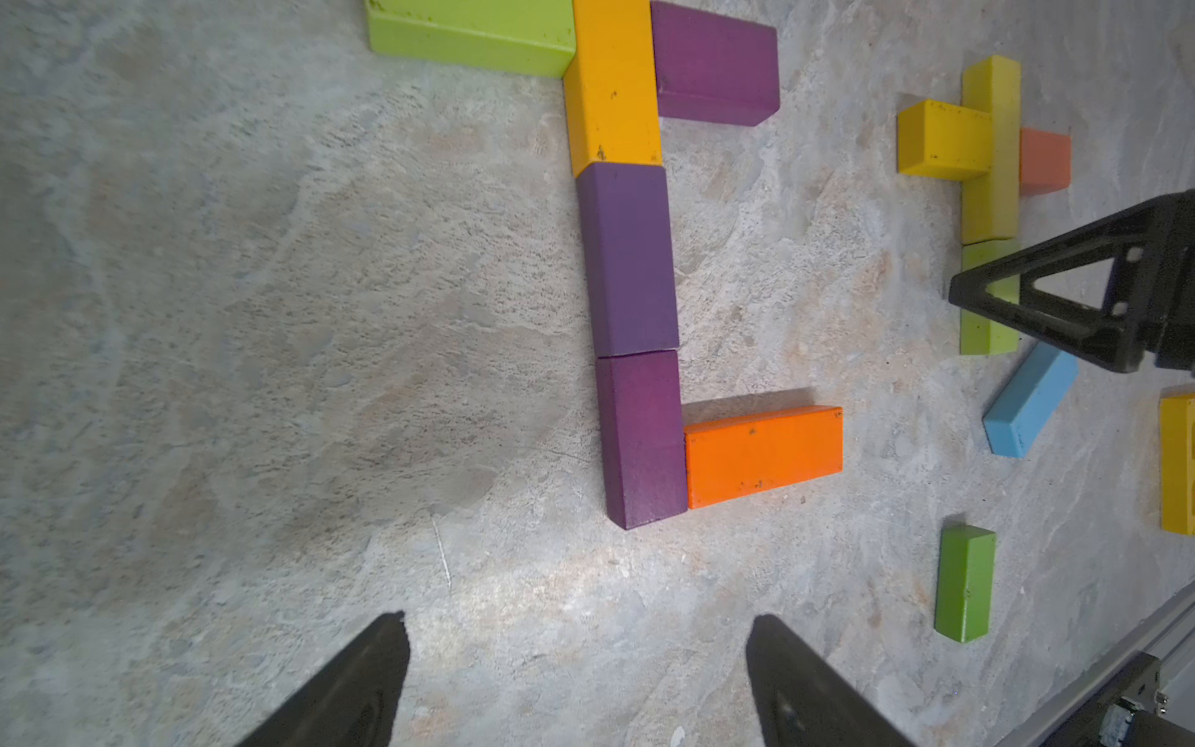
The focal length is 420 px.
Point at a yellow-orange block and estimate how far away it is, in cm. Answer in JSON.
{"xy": [612, 107], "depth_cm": 13.5}
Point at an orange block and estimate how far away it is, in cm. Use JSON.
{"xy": [749, 455], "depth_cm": 16.8}
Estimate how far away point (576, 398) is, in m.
0.15
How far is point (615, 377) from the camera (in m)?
0.14
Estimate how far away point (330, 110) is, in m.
0.12
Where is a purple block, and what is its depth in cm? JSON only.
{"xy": [716, 53], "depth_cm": 15.1}
